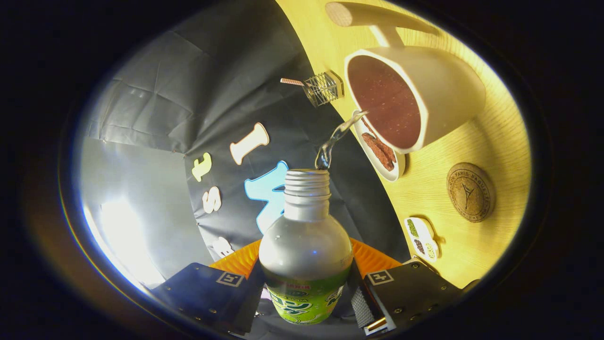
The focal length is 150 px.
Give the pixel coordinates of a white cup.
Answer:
[448,94]

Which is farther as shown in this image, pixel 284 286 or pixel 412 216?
pixel 412 216

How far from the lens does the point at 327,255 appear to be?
0.255 feet

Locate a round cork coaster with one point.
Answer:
(470, 191)

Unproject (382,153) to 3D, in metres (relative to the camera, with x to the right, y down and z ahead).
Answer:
(0.170, -0.058, 0.314)

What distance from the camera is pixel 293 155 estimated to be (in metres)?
0.713

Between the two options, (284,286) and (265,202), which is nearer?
(284,286)

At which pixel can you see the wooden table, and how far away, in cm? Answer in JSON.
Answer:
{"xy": [439, 189], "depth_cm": 16.4}

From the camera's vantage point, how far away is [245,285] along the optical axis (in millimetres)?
60

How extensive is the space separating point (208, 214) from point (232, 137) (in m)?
0.649

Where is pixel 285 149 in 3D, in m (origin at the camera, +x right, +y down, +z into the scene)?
(-0.102, -0.147, 0.734)

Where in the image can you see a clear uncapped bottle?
(306,245)

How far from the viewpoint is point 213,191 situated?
92.6cm

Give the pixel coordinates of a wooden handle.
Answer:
[373, 16]

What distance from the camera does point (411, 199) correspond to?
0.918ft

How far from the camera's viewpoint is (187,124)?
2.756 feet

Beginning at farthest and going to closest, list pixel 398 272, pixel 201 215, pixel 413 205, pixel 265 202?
1. pixel 201 215
2. pixel 265 202
3. pixel 413 205
4. pixel 398 272

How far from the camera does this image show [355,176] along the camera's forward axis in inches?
23.47

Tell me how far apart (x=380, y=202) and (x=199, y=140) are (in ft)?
4.285

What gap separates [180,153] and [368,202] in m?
1.654

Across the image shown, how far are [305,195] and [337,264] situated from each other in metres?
0.053

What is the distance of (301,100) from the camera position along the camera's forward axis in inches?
29.36

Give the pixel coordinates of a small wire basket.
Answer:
(324, 88)
